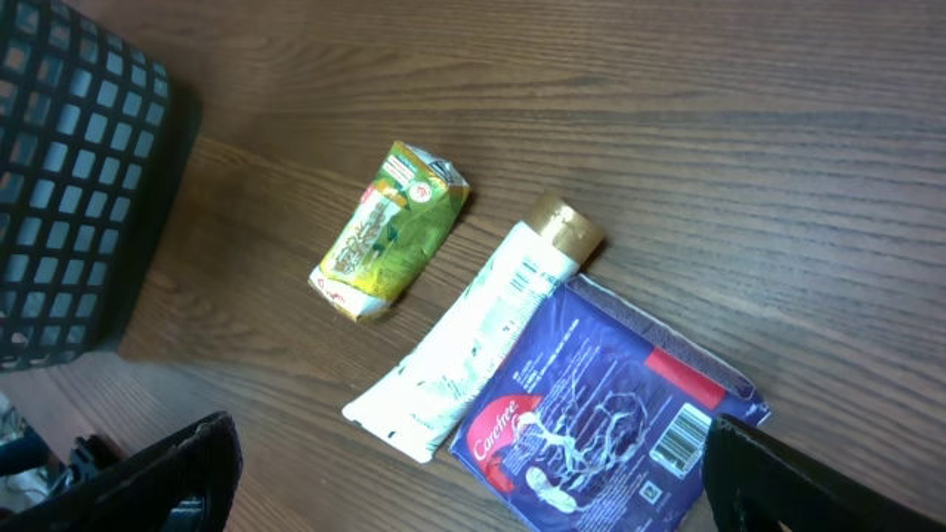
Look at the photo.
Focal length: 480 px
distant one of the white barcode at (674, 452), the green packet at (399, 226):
The green packet.
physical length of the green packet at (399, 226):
5.2 inches.
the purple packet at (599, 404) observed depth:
9.8 inches.
